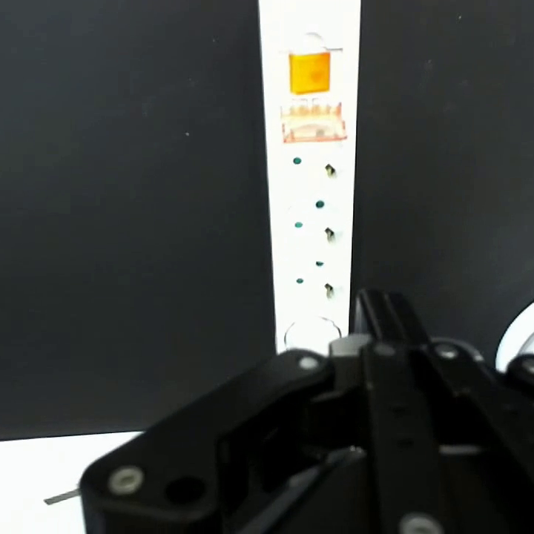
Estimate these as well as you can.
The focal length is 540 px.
What does the bright yellow square at x=308, y=65 measure across, in cm? Digits only. Answer: 2.0
Let me know the depth of the bright yellow square at x=308, y=65. Report lengths in cm. Digits only. Answer: 27.8
